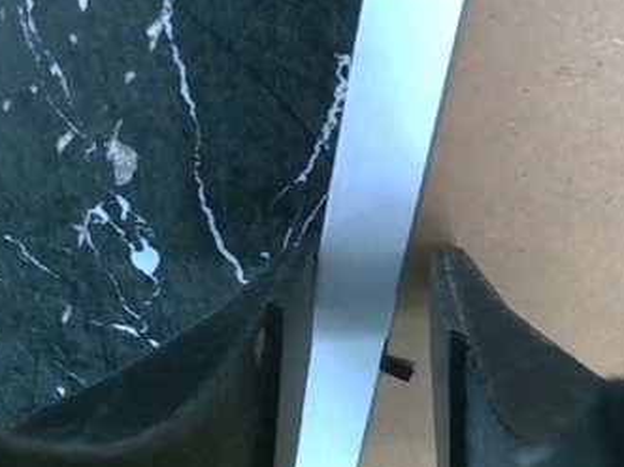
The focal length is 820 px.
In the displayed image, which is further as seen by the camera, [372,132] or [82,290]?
[82,290]

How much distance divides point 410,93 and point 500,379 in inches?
2.57

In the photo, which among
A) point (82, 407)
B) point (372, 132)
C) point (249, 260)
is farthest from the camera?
point (249, 260)

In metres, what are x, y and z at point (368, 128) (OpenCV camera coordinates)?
(0.010, -0.018, 0.140)

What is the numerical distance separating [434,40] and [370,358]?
6.7cm

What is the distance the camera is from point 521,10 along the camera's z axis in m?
0.131

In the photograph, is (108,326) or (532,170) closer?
(532,170)

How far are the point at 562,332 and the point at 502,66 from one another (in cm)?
6.0

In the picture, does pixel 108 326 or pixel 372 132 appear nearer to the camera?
pixel 372 132

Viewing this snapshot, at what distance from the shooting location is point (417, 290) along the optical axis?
0.533 feet

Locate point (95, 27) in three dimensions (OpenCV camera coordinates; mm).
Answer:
(-37, -36, 146)

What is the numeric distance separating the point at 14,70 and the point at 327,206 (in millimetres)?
61

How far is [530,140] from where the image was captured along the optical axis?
5.65 inches

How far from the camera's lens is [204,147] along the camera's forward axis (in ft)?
0.512

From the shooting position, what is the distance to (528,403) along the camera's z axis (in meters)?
0.077

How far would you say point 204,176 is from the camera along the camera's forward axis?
0.159 m

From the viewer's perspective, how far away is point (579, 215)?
0.492 ft

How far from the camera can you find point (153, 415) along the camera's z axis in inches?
3.03

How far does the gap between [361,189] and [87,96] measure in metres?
0.053

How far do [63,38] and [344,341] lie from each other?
77 mm

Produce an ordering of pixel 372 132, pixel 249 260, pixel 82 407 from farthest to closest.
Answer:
pixel 249 260 → pixel 372 132 → pixel 82 407

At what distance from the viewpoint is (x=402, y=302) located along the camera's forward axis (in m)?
0.164

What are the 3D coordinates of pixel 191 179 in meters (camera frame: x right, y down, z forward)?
(-0.022, -0.011, 0.160)
